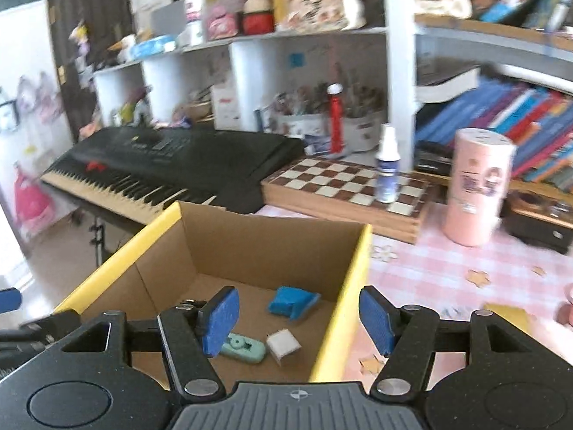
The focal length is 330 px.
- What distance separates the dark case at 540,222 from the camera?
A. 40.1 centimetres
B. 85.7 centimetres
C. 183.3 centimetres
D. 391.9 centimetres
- A
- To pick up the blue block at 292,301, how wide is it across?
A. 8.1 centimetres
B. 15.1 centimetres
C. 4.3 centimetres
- C
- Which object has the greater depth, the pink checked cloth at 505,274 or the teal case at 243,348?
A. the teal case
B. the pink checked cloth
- B
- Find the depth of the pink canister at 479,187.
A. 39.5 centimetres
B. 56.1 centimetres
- A
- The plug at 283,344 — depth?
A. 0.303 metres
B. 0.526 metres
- A
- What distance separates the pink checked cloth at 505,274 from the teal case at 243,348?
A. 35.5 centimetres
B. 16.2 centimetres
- A
